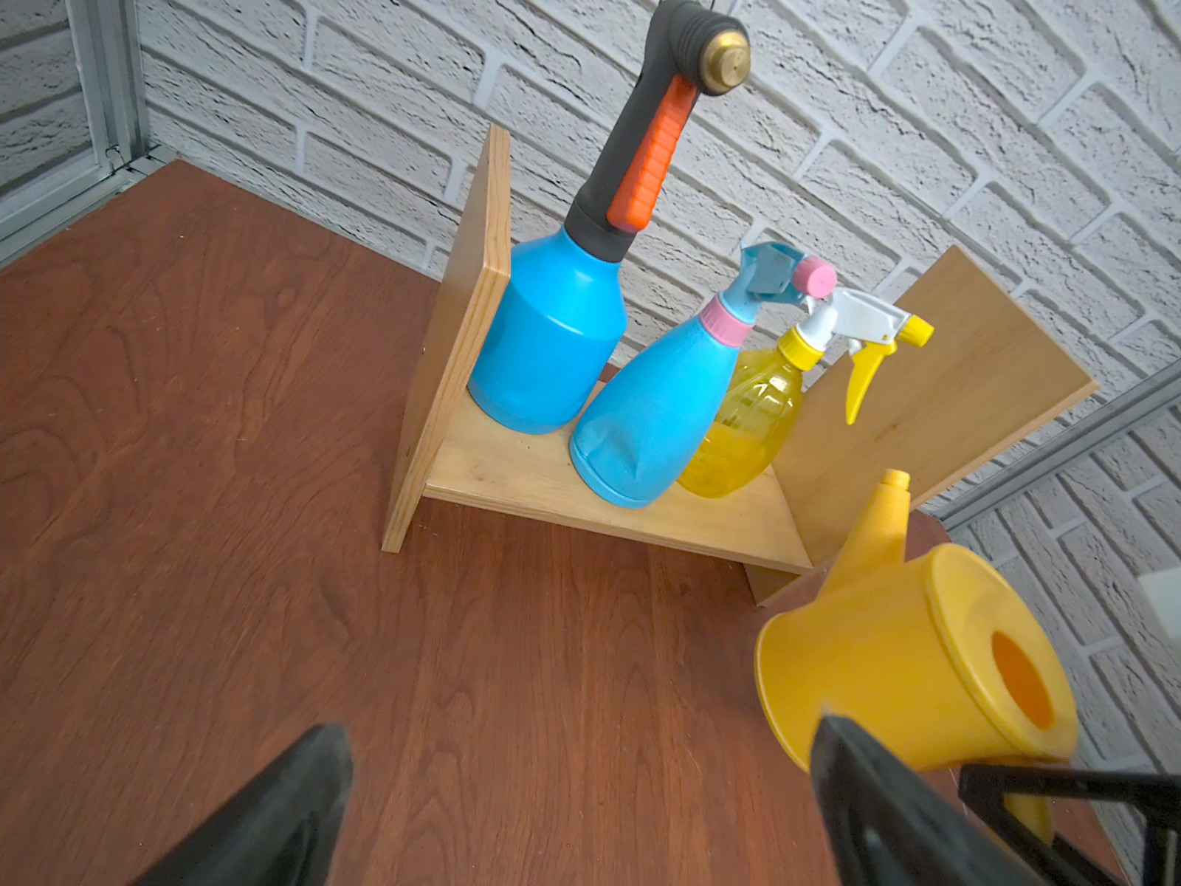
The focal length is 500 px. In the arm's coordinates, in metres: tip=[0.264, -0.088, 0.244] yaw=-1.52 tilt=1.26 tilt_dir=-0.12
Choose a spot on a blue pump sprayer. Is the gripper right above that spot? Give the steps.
Blue pump sprayer: pixel (643, 426)
Spot straight below the gripper: (368, 870)
Offset right in the image: about 0.091 m
Offset up in the image: about 0.209 m
Image right, in the arm's axes = (cos(yaw), sin(yaw)) = (cos(-1.52), sin(-1.52)) = (0.051, -0.999)
Image up, in the arm's axes = (-sin(yaw), cos(yaw)) = (0.999, 0.051)
Move = offset right * image right + offset up * image up = 0.091 * (0.051, -0.999) + 0.209 * (0.999, 0.051) = (0.213, -0.080) m
Goal = tip + move = (0.264, -0.088) + (0.213, -0.080) = (0.477, -0.168) m
Distance to move = sqrt(0.213^2 + (-0.080)^2) = 0.228 m
Lined up (within 0.02 m)? 0.228 >= 0.02, so no
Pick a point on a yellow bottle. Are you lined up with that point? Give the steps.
Yellow bottle: pixel (761, 404)
Spot straight below the gripper: (368, 870)
Offset right in the image: about 0.182 m
Offset up in the image: about 0.250 m
Image right, in the arm's axes = (cos(yaw), sin(yaw)) = (cos(-1.52), sin(-1.52)) = (0.051, -0.999)
Image up, in the arm's axes = (-sin(yaw), cos(yaw)) = (0.999, 0.051)
Move = offset right * image right + offset up * image up = 0.182 * (0.051, -0.999) + 0.250 * (0.999, 0.051) = (0.259, -0.169) m
Goal = tip + move = (0.264, -0.088) + (0.259, -0.169) = (0.523, -0.257) m
Distance to move = sqrt(0.259^2 + (-0.169)^2) = 0.309 m
Lined up (within 0.02 m)? 0.309 >= 0.02, so no
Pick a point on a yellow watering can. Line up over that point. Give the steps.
Yellow watering can: pixel (918, 650)
Spot straight below the gripper: (368, 870)
Offset right in the image: about 0.190 m
Offset up in the image: about 0.065 m
Image right, in the arm's axes = (cos(yaw), sin(yaw)) = (cos(-1.52), sin(-1.52)) = (0.051, -0.999)
Image up, in the arm's axes = (-sin(yaw), cos(yaw)) = (0.999, 0.051)
Move = offset right * image right + offset up * image up = 0.190 * (0.051, -0.999) + 0.065 * (0.999, 0.051) = (0.075, -0.186) m
Goal = tip + move = (0.264, -0.088) + (0.075, -0.186) = (0.339, -0.274) m
Distance to move = sqrt(0.075^2 + (-0.186)^2) = 0.201 m
Already lined up (within 0.02 m)? 0.201 >= 0.02, so no
